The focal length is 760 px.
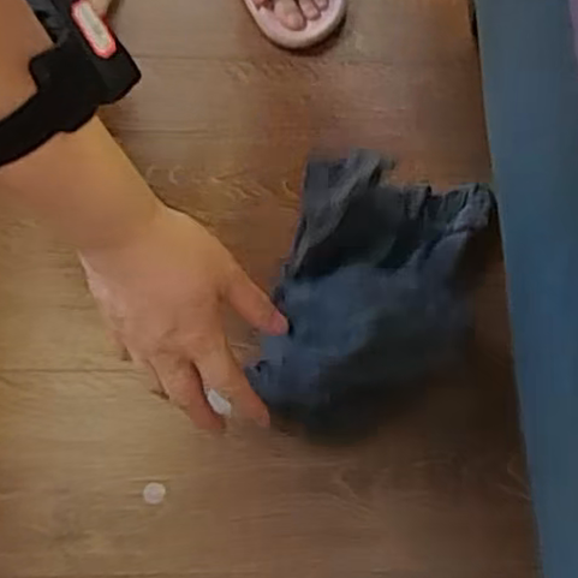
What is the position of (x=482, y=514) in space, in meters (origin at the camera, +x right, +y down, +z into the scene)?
(0.164, 0.189, 0.621)

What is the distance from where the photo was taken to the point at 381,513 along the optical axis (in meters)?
0.628

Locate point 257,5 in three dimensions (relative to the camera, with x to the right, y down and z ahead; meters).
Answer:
(-0.029, -0.295, 0.795)

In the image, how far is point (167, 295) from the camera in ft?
1.367

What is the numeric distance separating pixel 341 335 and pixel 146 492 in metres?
0.207

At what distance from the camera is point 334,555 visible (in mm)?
621

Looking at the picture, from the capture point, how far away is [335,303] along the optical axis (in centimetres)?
58.9

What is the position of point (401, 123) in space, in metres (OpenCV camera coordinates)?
(0.119, -0.171, 0.772)

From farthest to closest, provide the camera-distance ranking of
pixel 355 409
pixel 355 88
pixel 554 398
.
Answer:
pixel 355 88 → pixel 355 409 → pixel 554 398

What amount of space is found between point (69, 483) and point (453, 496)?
31.8 cm

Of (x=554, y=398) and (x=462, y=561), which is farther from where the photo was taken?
(x=462, y=561)

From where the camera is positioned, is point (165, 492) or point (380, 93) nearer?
point (165, 492)

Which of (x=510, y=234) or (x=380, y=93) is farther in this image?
(x=380, y=93)

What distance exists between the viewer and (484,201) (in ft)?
2.322

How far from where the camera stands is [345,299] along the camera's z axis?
587 millimetres

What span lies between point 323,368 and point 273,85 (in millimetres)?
338

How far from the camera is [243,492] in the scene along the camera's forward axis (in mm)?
639

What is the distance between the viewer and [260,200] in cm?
73.3

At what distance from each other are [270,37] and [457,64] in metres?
0.203

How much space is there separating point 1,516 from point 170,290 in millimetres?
342

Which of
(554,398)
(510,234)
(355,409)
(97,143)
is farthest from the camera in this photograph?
(355,409)

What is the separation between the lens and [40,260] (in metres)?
0.724

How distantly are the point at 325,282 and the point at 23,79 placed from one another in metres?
0.307
